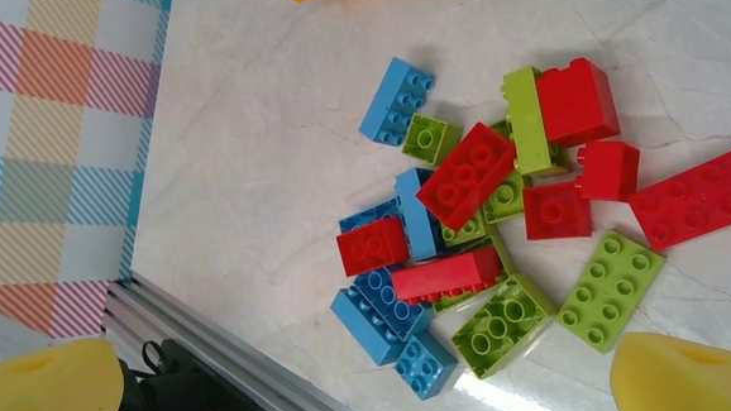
- Looking down the gripper's axis, how far ahead of the tips is the red lego at x=720, y=192 in millimetres?
- Looks like 141 mm.
- Looking down the gripper's axis, how far ahead of the tips is the lime brick at x=621, y=268 in millimetres?
- Looks like 154 mm.
- Should the end effector go left or right so it's aligned with the lime brick at x=621, y=268?
- Hmm, right.
- lateral delta fingertips to the red lego at x=720, y=192
Use millimetres.
- 173 mm to the right or so.
